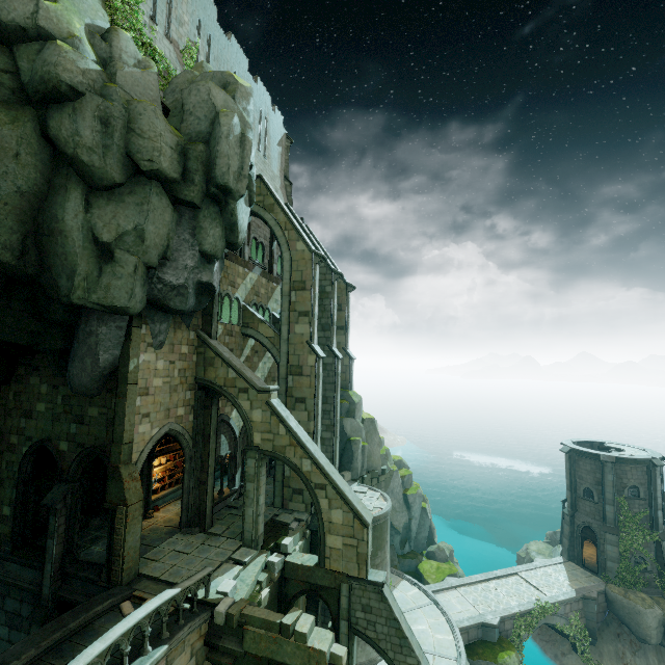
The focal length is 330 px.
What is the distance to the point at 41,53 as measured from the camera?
37.4 feet

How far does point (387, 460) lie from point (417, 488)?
411 centimetres

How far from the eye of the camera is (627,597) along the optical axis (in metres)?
24.4

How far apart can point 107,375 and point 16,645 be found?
28.2ft

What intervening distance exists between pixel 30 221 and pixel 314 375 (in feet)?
47.4

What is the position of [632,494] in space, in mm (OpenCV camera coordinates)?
(26202, 14123, 29062)

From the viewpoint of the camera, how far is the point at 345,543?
48.3 feet

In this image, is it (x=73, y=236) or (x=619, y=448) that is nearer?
(x=73, y=236)

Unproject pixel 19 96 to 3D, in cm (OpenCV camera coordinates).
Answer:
(-1105, -834, 1173)

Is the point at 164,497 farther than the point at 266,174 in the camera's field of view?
No

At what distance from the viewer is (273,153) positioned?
29594 mm

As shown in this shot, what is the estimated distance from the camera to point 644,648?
2380 cm

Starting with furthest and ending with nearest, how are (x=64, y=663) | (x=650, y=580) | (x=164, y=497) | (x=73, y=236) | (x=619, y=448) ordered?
(x=619, y=448)
(x=650, y=580)
(x=164, y=497)
(x=73, y=236)
(x=64, y=663)

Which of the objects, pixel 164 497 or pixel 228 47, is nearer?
pixel 164 497

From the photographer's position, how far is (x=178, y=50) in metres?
18.5

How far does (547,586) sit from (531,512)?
56495 mm

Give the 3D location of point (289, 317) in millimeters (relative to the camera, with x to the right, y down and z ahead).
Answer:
(-2730, -954, 21047)

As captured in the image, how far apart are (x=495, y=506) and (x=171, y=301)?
294ft

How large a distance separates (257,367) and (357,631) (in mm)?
15637

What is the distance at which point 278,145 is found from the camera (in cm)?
3059

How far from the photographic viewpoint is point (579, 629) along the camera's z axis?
79.2 ft

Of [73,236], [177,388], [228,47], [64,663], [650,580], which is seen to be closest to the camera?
[64,663]

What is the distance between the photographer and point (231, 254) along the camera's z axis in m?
20.9
